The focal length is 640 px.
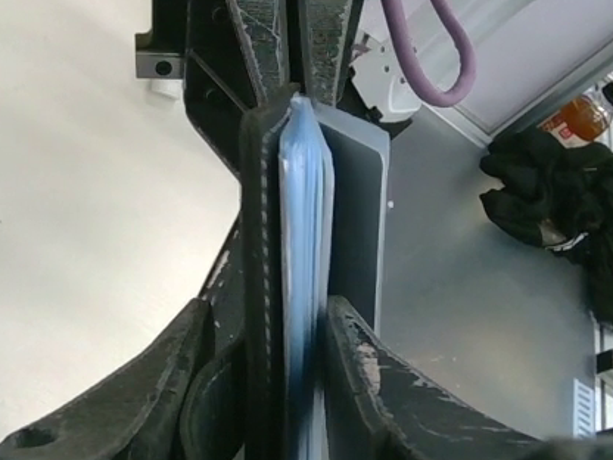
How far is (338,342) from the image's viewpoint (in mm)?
110

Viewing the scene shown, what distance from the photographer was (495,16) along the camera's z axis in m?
0.503

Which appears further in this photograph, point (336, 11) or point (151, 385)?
point (336, 11)

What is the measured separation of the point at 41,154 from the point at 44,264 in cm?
10.6

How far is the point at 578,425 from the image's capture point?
2.501 ft

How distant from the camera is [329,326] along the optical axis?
0.393ft

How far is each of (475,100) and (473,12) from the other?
44.2 centimetres

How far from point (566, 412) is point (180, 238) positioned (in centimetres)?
50.0

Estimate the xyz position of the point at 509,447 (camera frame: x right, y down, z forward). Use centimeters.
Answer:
(1.9, 2.1, 6.2)

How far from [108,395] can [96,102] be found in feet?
1.844

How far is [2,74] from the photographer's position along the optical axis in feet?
1.828

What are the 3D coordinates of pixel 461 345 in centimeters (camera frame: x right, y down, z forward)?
(17.1, 12.8, 71.8)

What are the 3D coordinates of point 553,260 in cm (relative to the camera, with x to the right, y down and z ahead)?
(34.0, 4.1, 89.9)

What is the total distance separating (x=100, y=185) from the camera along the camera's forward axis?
56.1 centimetres

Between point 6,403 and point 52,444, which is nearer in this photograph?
point 52,444

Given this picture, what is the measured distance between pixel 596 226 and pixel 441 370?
356 mm

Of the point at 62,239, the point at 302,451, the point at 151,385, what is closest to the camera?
the point at 151,385

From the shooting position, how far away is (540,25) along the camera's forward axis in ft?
2.707

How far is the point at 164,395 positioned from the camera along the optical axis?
0.284 ft

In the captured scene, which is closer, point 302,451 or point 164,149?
point 302,451

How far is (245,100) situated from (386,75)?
391mm

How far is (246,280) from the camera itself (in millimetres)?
112

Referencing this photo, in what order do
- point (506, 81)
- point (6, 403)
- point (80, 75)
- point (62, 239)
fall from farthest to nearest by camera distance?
1. point (506, 81)
2. point (80, 75)
3. point (62, 239)
4. point (6, 403)
